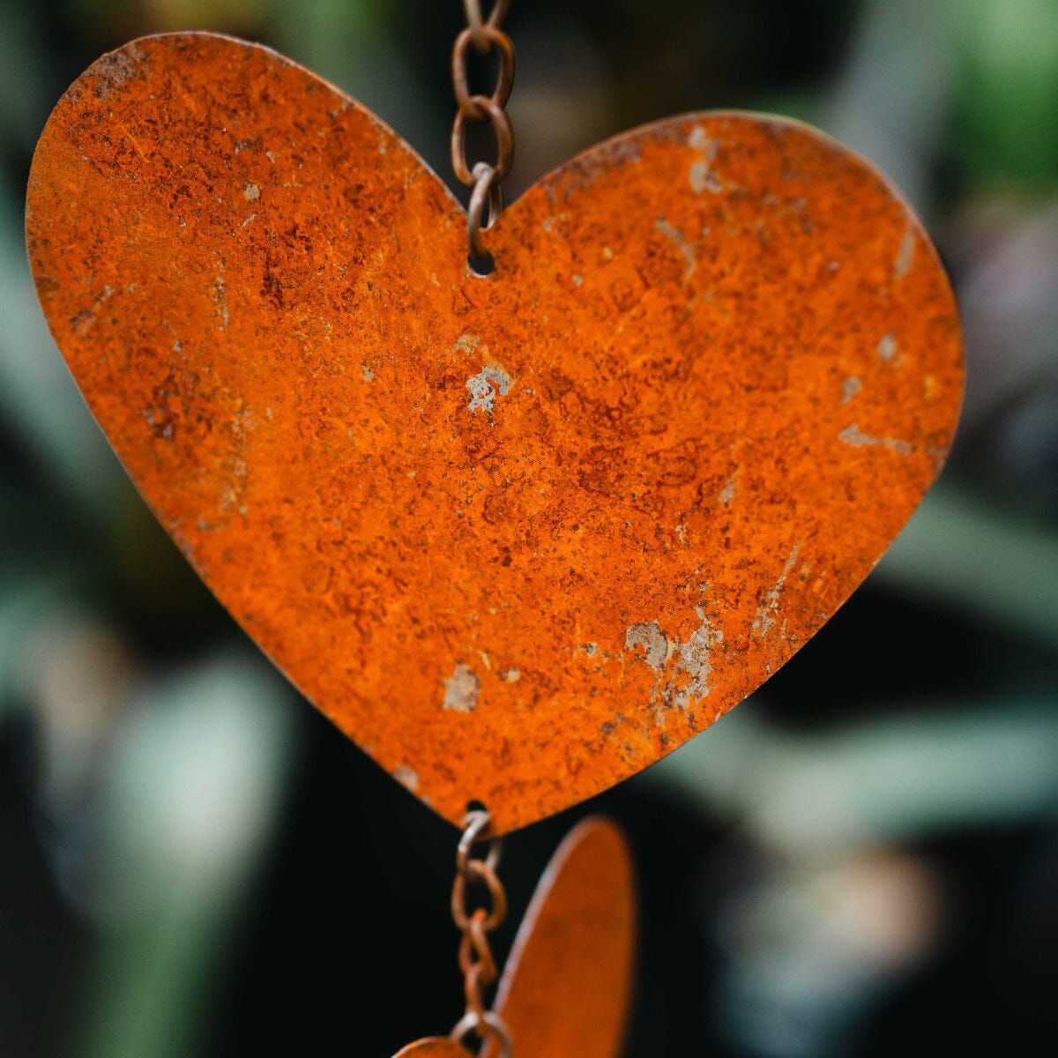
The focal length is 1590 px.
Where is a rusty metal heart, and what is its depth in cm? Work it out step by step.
Position in the image: (496, 408)
Endpoints: (33, 256), (896, 529)
Size in pixels = √((896 - 33)² + (529 - 256)²) = 905 px
True size ≈ 6.9 cm
Depth = focal length · true size / size in pixels = 1590 · 6.9 / 905 = 12.1 cm
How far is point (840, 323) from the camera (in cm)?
11.2
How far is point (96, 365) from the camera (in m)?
0.131
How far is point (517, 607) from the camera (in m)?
0.126
